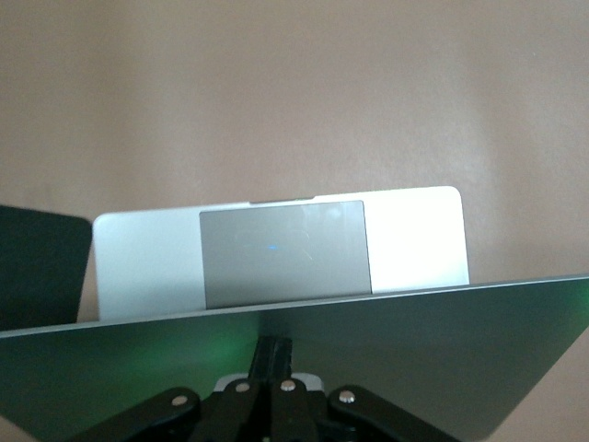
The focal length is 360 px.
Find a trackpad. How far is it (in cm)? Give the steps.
Pixel: (284, 253)
Opposite edges: (203, 260), (366, 246)
Apparent size = sqrt((366 - 203)^2 + (260 - 246)^2) = 164 px
Actual size ≈ 13.4 cm
Depth = focal length * actual size / apparent size = 360 * 13.4 / 164 = 29.4 cm
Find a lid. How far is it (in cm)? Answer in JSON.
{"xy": [441, 350], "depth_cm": 18.5}
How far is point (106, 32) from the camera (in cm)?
29.9
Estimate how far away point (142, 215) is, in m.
0.288
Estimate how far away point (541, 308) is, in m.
0.176
